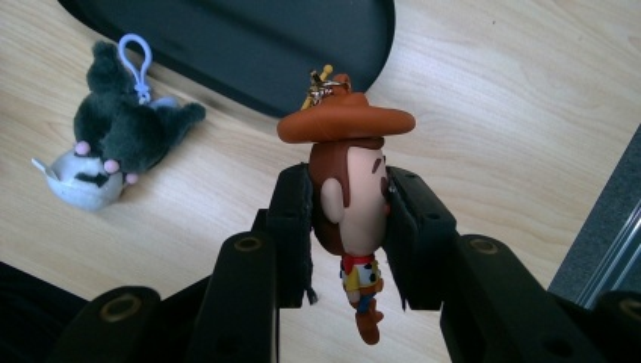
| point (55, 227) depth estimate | 30.5 centimetres |
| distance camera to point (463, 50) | 28.4 centimetres |
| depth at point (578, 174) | 29.2 centimetres |
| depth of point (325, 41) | 28.2 centimetres |
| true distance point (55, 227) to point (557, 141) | 46.5 centimetres |
